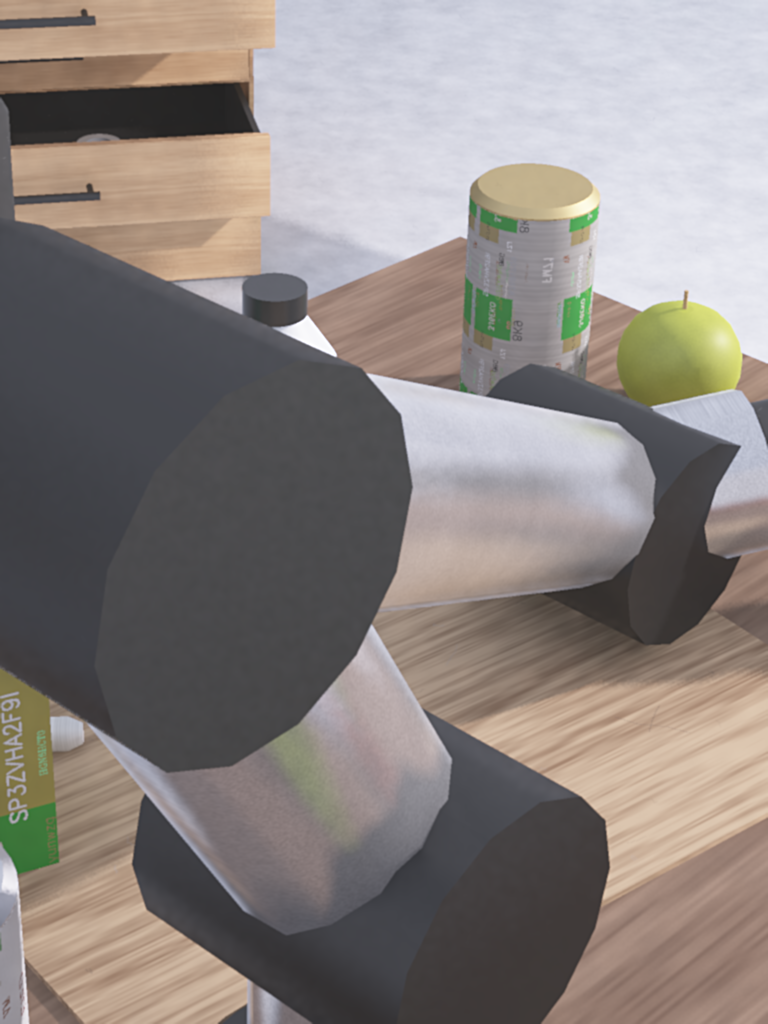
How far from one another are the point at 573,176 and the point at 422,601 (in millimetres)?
496

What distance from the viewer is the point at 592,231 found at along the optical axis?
1111mm

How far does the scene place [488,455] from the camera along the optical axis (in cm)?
68.0

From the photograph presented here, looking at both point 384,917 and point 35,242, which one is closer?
point 35,242

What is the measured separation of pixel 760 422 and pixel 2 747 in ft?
1.193

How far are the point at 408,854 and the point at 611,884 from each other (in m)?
0.272

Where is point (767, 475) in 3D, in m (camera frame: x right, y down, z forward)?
(0.164, -0.016, 0.951)

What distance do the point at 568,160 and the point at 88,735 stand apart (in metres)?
2.390

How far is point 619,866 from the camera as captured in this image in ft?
2.801

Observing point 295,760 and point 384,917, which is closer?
point 295,760

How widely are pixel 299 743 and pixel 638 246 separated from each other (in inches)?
97.45

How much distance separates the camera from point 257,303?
3.272 ft

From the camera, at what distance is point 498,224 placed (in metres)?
1.098

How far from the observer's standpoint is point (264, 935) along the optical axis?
0.615 metres

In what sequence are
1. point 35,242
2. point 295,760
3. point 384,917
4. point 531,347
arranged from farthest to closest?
point 531,347 > point 384,917 > point 295,760 > point 35,242

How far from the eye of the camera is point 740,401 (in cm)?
96.8

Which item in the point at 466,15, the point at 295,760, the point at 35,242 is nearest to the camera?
the point at 35,242

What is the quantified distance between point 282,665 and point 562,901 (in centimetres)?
18.2

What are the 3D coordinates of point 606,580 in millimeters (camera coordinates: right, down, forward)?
(93, 29, 930)

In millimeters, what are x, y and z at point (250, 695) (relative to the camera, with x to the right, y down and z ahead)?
(-29, 40, 482)

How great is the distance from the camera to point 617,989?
0.800 meters

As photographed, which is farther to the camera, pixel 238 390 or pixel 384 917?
pixel 384 917

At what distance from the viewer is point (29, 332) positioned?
0.466m
